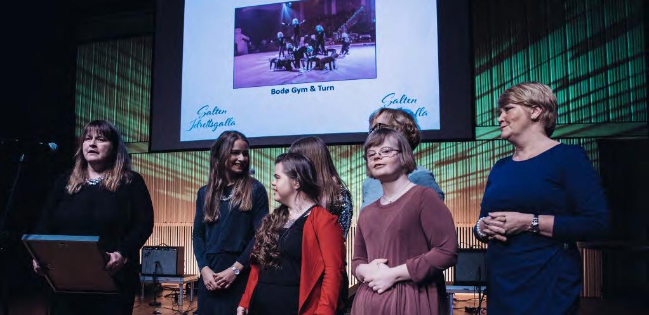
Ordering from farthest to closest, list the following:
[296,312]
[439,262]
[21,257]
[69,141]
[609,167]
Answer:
[609,167]
[69,141]
[21,257]
[296,312]
[439,262]

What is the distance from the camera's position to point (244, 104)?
4.29m

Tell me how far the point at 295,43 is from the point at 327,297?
2.77m

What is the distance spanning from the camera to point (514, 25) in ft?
20.2

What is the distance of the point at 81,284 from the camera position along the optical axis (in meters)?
2.26

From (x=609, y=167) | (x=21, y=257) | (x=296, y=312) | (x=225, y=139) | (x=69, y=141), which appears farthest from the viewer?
(x=609, y=167)

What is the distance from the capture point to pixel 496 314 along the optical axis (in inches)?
69.5

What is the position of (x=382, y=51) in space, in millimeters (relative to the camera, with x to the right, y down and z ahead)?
(457, -835, 4047)

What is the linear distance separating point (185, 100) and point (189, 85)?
13 centimetres

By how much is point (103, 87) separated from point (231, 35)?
338 cm

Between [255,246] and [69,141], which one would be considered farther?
[69,141]

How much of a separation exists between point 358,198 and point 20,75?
12.5 ft

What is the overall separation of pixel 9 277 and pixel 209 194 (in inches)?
89.7

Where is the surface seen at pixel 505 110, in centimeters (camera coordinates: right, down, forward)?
(66, -17, 188)

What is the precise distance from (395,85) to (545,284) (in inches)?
99.4

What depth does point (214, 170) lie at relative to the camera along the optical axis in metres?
2.67

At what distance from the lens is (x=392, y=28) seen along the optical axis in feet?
13.3

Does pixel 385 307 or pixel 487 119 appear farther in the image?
pixel 487 119

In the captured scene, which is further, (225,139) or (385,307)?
(225,139)

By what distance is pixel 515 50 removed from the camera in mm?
6110

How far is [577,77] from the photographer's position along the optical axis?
5.87 m

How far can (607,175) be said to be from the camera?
6.20 m

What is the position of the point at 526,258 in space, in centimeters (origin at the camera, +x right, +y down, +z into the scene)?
(68, 34, 172)
